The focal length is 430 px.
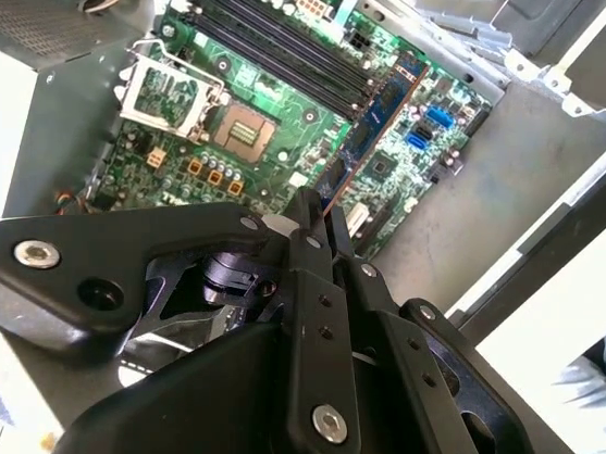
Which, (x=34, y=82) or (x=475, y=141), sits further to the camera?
(x=475, y=141)

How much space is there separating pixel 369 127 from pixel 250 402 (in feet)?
0.352

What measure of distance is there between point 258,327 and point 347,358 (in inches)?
0.75

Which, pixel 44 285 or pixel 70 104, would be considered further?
pixel 70 104

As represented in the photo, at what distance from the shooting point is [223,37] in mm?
302

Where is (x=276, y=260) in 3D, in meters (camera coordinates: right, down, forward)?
(-0.007, 0.009, 0.114)

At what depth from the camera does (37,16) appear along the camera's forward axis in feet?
0.761

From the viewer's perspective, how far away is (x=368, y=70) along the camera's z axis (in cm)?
31.8

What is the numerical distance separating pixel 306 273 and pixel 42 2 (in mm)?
265

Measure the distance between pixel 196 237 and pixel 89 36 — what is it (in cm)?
22.0

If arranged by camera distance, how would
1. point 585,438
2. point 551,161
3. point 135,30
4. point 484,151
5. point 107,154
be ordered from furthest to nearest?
1. point 585,438
2. point 107,154
3. point 484,151
4. point 135,30
5. point 551,161

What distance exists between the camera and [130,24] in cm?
30.8

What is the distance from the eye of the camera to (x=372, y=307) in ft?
0.348

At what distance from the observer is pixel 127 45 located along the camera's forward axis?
0.284m

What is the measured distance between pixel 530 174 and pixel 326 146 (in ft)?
0.489

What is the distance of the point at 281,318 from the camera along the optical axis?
0.311 ft

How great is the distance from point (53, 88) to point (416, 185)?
0.890ft

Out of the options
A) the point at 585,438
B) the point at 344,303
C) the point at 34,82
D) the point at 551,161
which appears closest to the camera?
the point at 344,303

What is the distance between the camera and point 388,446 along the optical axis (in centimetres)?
7.1

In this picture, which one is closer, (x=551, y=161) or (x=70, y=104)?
(x=70, y=104)

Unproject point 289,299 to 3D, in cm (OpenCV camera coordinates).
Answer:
(-0.3, 1.5, 9.2)

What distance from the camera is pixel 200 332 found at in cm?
27.9

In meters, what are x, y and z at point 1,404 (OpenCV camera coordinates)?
(-0.052, 0.031, 0.072)
